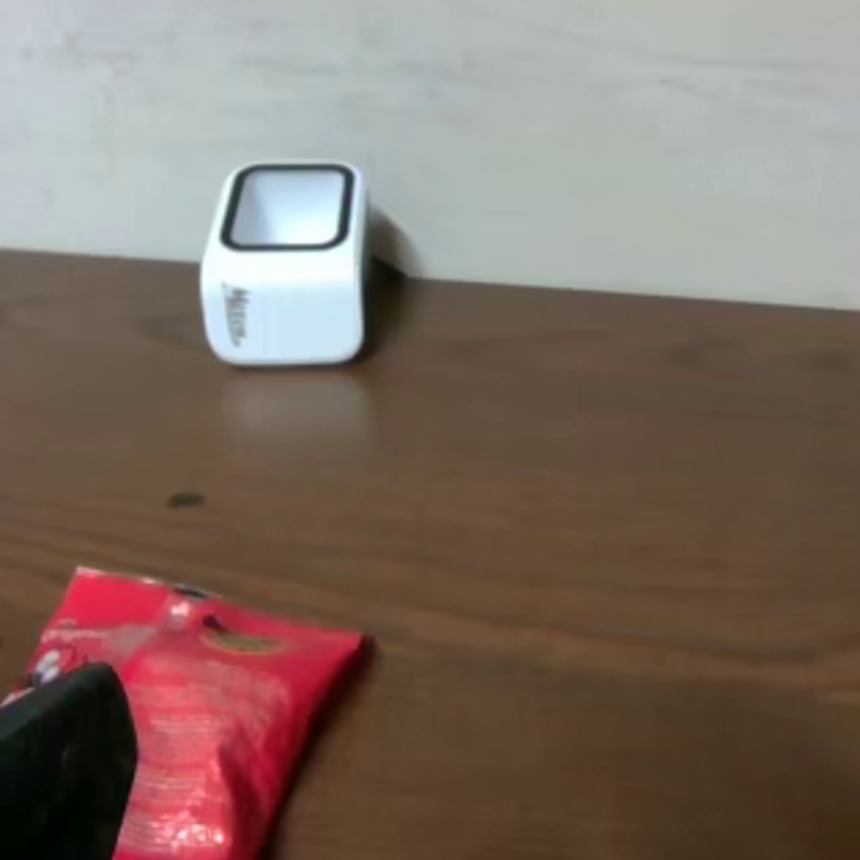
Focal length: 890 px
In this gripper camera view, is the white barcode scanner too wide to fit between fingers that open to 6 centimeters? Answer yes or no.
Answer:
yes
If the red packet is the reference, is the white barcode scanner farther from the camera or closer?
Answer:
farther
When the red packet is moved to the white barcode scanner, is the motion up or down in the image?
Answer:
up
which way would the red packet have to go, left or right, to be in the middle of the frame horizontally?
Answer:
right
